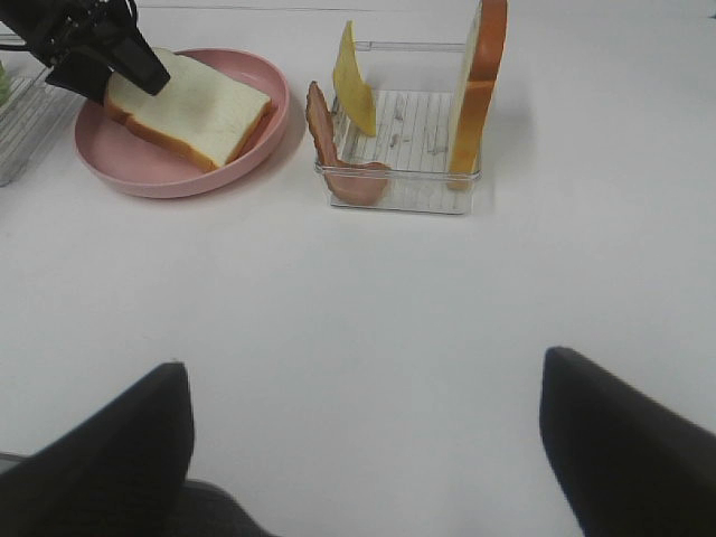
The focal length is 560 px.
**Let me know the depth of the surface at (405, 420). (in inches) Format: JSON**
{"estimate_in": 14.3}

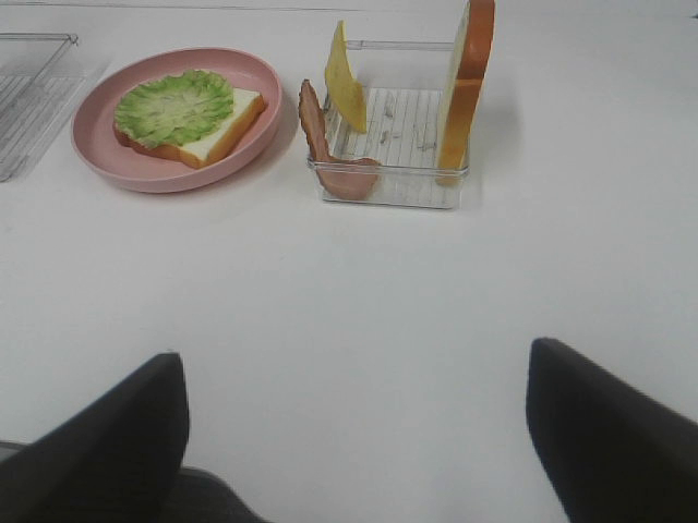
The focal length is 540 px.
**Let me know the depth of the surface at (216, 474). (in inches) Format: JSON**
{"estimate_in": 13.5}

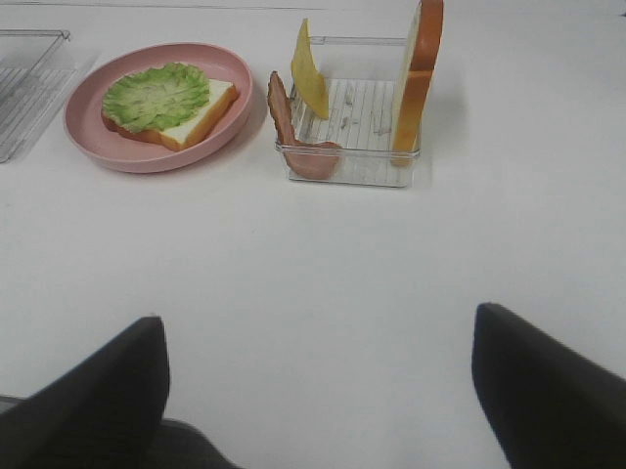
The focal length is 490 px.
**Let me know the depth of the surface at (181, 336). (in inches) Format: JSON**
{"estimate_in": 15.3}

